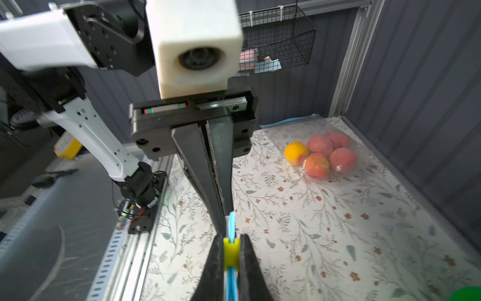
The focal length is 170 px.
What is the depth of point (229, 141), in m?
0.120
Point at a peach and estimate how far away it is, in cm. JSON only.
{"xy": [343, 158], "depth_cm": 47.9}
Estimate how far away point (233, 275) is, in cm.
8.6
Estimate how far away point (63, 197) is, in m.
0.616
